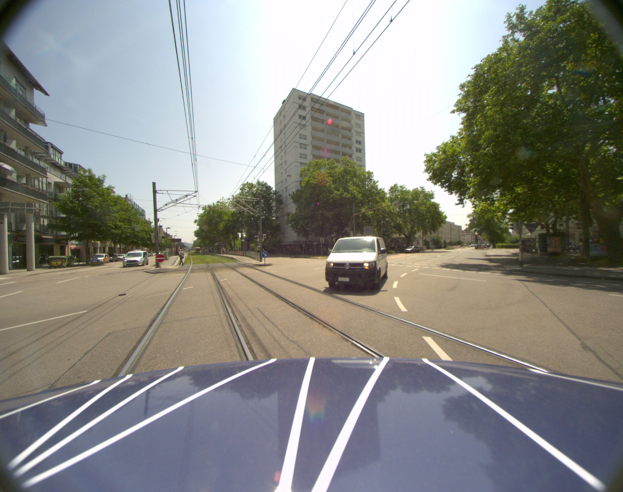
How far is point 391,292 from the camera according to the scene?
7613 millimetres

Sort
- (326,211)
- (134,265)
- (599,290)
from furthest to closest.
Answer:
(326,211), (134,265), (599,290)

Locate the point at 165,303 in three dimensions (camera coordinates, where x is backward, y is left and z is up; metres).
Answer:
(-7.01, 4.73, -1.76)

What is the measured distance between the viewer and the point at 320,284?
946 centimetres

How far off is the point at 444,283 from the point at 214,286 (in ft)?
33.3

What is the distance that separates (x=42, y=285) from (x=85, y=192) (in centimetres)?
2710

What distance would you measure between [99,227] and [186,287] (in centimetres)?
3229

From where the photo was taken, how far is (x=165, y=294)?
8.34m

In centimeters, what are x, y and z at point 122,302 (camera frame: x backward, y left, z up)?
(-745, 647, -184)

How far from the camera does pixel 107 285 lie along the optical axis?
1138 cm

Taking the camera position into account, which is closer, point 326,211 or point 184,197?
point 184,197

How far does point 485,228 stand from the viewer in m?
79.5

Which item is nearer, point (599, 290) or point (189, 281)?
point (599, 290)

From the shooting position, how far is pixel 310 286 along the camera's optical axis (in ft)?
29.3

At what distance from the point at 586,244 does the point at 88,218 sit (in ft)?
191

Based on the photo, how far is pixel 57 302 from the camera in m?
7.90

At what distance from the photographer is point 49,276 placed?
18131 millimetres

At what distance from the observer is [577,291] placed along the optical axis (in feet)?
24.3

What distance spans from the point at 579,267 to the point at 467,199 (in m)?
18.0

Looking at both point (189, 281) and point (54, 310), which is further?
point (189, 281)

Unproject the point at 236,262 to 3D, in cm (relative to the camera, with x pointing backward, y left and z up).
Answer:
(-2657, 922, -168)

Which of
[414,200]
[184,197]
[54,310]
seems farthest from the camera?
[414,200]

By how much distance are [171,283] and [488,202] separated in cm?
3807
